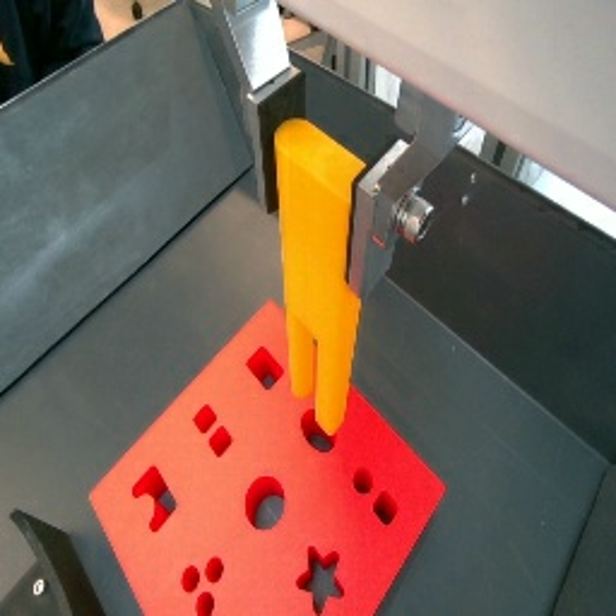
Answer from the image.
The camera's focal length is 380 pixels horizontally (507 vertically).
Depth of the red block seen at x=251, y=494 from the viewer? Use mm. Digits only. 345
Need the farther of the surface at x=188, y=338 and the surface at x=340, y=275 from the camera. surface at x=188, y=338
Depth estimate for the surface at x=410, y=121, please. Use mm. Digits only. 104
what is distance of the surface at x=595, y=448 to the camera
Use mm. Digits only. 375
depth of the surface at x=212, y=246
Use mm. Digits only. 534
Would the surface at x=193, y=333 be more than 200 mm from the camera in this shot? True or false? true
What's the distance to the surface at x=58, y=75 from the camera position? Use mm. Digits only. 478
